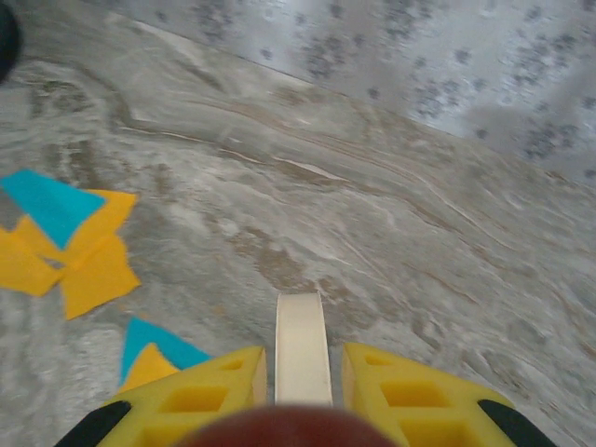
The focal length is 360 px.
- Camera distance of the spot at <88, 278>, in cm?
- 24.2 cm
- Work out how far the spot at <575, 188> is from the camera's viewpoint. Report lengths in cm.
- 36.6 cm
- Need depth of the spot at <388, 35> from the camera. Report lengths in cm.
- 31.7 cm
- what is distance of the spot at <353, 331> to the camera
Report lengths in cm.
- 25.5 cm
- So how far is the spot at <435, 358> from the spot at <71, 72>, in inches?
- 15.5 in
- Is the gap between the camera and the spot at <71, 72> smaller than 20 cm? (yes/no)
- no
